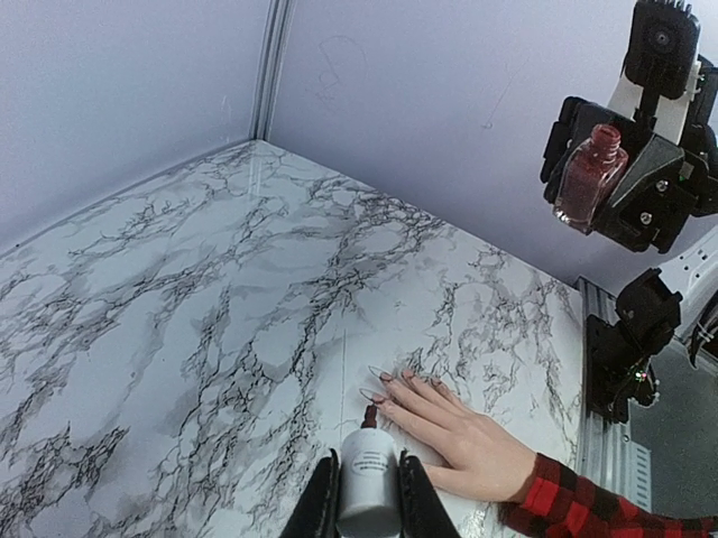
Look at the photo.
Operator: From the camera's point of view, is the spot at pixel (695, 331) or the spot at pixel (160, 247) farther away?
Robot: the spot at pixel (695, 331)
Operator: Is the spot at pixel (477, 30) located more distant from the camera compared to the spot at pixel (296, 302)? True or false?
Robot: true
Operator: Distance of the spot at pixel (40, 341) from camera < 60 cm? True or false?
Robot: true
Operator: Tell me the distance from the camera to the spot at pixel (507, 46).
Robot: about 50.1 cm
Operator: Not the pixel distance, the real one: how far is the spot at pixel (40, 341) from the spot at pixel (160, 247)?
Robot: about 19.3 cm
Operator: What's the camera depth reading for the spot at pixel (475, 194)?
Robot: about 65.8 cm
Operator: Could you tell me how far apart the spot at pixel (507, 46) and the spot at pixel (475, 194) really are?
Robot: about 27.1 cm
